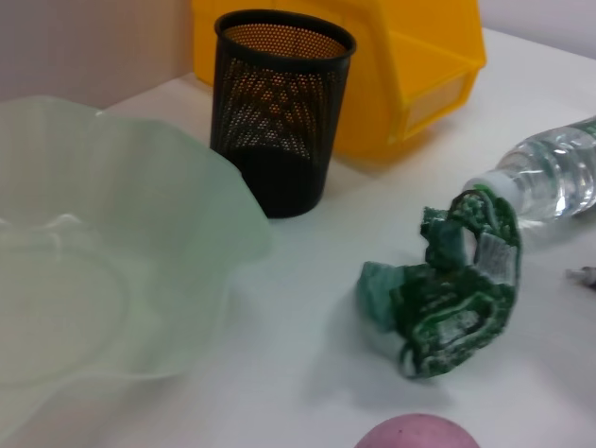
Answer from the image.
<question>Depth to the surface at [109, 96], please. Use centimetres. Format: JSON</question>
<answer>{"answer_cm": 44.4}</answer>
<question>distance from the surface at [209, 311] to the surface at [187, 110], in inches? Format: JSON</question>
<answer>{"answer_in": 9.0}</answer>
